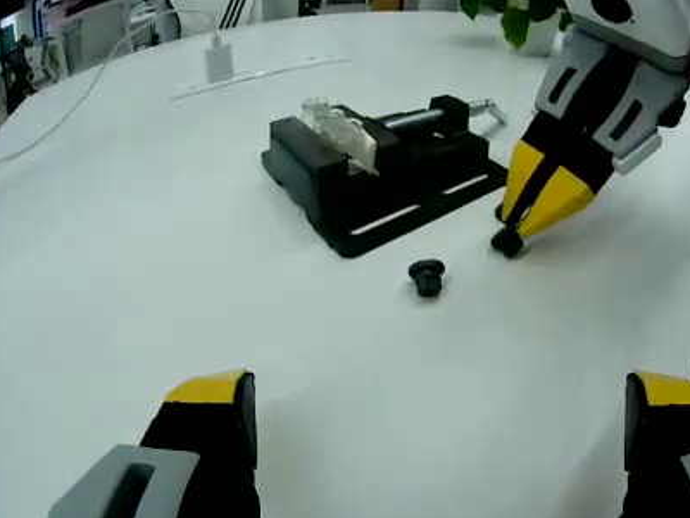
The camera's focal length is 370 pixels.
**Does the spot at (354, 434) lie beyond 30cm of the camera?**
no

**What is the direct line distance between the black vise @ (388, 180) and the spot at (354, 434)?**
about 15.1cm

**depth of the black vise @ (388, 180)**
about 22.4cm

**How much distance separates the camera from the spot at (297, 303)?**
about 18.4cm

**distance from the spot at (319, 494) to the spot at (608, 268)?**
about 20.3cm

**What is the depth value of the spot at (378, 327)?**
about 17.1cm

